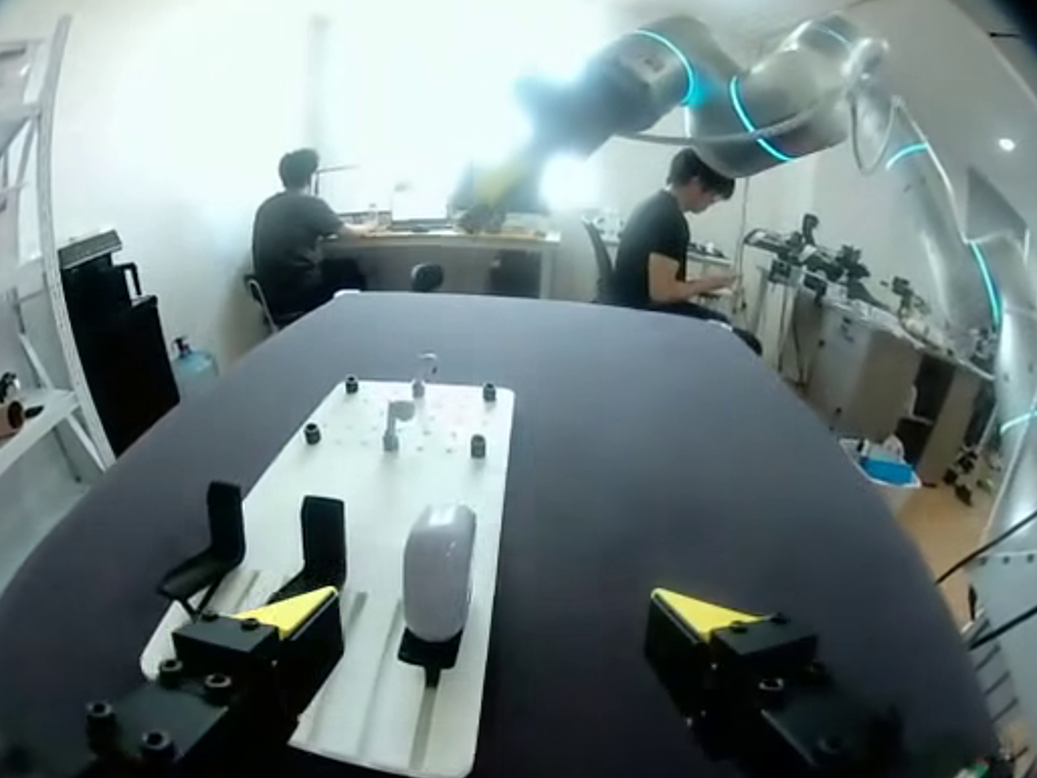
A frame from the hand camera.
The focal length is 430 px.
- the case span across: 23mm
